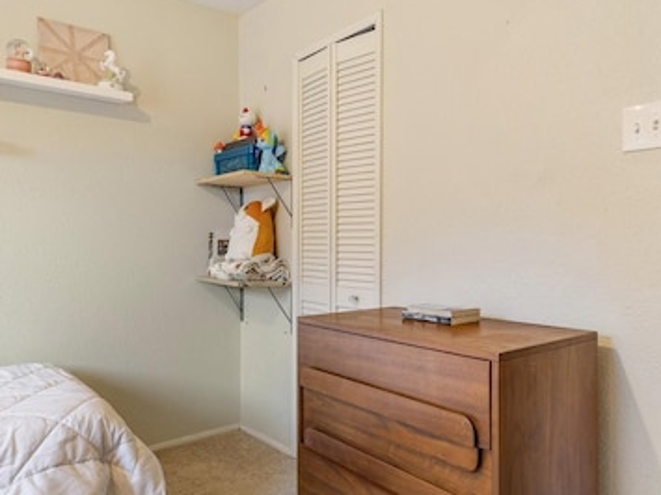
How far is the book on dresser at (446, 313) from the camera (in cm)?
164.2
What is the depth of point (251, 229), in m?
2.84
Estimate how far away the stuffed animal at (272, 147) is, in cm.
272.9
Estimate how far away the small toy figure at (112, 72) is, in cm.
265.4
